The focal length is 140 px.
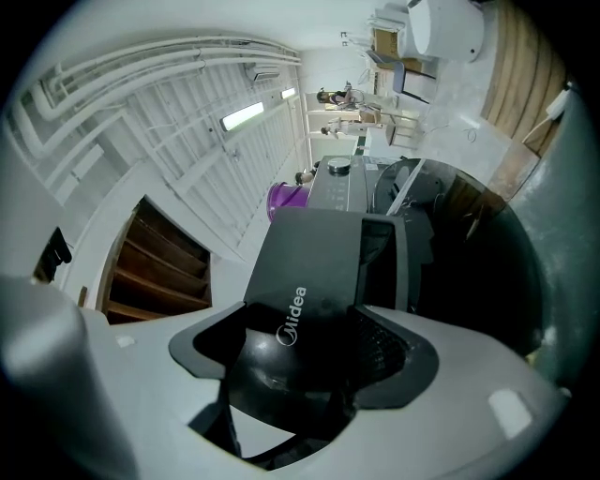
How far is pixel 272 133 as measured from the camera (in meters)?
3.128

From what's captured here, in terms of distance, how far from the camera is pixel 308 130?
4526 millimetres

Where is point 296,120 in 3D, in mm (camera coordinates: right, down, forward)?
(-84, -3850, 3933)

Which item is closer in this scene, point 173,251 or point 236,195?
point 173,251

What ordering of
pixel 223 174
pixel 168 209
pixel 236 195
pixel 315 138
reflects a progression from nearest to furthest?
pixel 168 209 < pixel 223 174 < pixel 236 195 < pixel 315 138

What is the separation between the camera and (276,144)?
11.324ft

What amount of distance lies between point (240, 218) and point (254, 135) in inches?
70.57

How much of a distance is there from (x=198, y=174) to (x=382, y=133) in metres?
3.124

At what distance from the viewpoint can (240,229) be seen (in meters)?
2.739

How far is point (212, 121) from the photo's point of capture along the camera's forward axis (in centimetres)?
132.2

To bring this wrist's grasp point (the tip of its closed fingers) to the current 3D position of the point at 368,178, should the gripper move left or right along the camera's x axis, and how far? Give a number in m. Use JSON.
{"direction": "right", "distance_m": 0.178}

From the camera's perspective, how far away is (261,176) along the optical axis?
10.242 feet

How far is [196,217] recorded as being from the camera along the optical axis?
1.484 meters

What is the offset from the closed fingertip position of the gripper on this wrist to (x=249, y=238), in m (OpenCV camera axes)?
(-1.094, -0.009, 2.959)

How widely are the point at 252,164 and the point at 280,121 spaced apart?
1837 millimetres

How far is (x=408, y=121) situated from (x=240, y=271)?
10.801ft

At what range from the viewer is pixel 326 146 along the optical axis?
4.810m

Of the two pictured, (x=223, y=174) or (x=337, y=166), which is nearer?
(x=337, y=166)

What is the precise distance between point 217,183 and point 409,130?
121.09 inches

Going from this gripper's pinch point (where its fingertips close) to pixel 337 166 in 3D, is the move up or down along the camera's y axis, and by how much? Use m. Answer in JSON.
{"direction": "up", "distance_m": 0.241}

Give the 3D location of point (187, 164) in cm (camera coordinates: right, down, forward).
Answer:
(-141.2, -90.8, 139.7)

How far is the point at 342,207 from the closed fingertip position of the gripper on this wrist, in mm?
225

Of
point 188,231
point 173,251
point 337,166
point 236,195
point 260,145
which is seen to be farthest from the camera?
point 260,145

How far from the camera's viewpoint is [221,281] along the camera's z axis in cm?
173.0

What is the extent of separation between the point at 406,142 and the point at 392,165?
95.07 inches

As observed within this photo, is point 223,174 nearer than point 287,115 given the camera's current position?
Yes

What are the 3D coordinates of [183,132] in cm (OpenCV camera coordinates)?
(-140.9, -126.5, 119.8)
